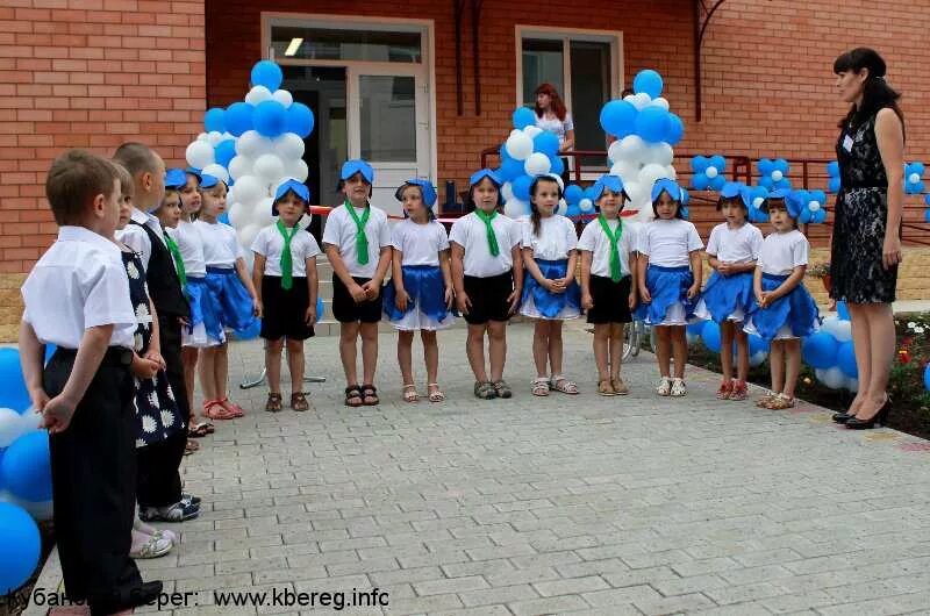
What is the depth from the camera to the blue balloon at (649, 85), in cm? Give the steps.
Opposite edges: (632, 83), (663, 83)
Physical size parallel to the image plane ~ 28.3 cm
Size in the image = 663 - 632 = 31 px
Focal length ~ 930 px
Depth = focal length * physical size / size in the image = 930 * 28.3 / 31 = 849.0 cm
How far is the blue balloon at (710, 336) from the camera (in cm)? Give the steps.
Opposite edges: (710, 320), (710, 351)
Physical size parallel to the image plane ~ 23.7 cm
Size in the image = 351 - 320 = 31 px
Depth = focal length * physical size / size in the image = 930 * 23.7 / 31 = 711.0 cm
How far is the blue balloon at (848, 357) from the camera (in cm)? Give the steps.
Opposite edges: (845, 341), (851, 378)
Physical size parallel to the image plane ~ 23.7 cm
Size in the image = sqrt((851 - 845)**2 + (378 - 341)**2) = 37 px
Depth = focal length * physical size / size in the image = 930 * 23.7 / 37 = 595.7 cm
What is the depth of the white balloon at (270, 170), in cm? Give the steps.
Opposite edges: (253, 168), (284, 168)
Physical size parallel to the image plane ~ 23.9 cm
Size in the image = 284 - 253 = 31 px
Depth = focal length * physical size / size in the image = 930 * 23.9 / 31 = 717.0 cm
